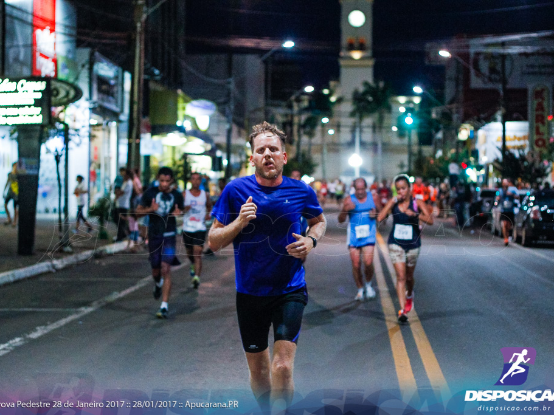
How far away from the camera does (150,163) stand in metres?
38.9

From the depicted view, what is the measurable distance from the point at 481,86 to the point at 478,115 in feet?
8.79

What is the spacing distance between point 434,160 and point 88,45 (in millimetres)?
48167

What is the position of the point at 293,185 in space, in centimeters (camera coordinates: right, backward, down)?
(11, -486, -15)

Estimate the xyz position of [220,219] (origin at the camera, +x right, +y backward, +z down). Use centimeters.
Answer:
(-36, -479, 7)

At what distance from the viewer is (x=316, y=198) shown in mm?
5065

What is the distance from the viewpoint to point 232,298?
1126cm

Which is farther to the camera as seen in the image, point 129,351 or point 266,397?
point 129,351

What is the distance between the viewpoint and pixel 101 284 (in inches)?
503

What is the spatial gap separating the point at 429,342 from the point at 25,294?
659cm

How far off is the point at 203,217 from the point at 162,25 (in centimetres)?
3136

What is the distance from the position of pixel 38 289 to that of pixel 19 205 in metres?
4.54

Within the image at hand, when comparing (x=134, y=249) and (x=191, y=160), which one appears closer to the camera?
(x=134, y=249)

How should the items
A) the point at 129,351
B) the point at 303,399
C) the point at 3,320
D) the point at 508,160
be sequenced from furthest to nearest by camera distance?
the point at 508,160 > the point at 3,320 > the point at 129,351 > the point at 303,399

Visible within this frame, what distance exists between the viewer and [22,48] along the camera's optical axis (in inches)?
953

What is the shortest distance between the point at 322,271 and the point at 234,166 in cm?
3795

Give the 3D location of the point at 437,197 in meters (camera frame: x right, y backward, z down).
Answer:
(8.85, -41.42, -0.57)

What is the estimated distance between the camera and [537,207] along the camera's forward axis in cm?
2102

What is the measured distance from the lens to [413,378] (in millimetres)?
6338

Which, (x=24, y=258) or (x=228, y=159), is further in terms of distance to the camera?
(x=228, y=159)

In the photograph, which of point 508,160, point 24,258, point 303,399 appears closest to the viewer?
point 303,399

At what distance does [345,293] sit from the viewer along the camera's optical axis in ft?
38.6

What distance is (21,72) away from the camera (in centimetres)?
2406
